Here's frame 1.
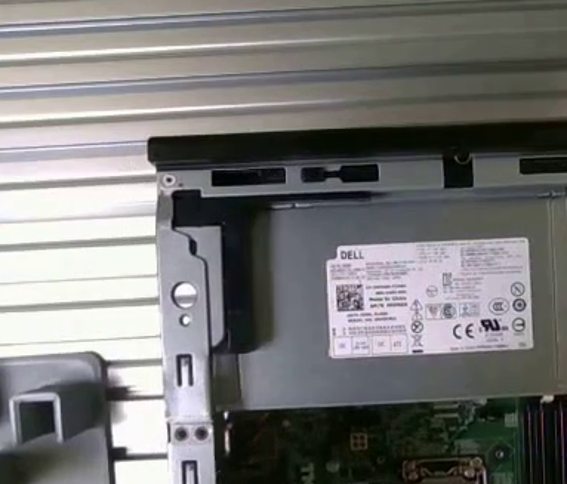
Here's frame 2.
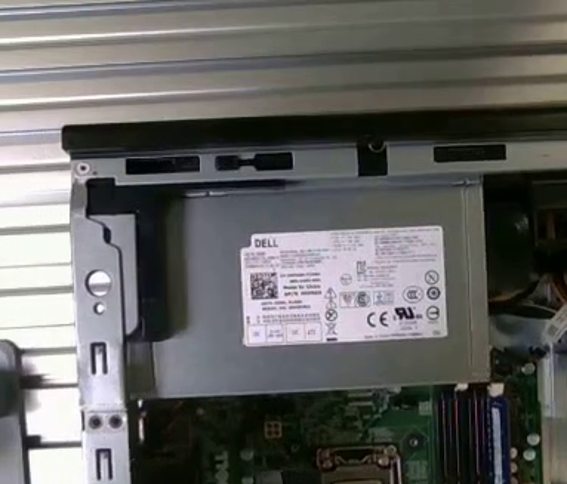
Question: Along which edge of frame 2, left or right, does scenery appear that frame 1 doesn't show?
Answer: Right.

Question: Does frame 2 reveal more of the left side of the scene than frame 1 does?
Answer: No.

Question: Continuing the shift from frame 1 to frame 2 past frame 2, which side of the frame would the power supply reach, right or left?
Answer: Left.

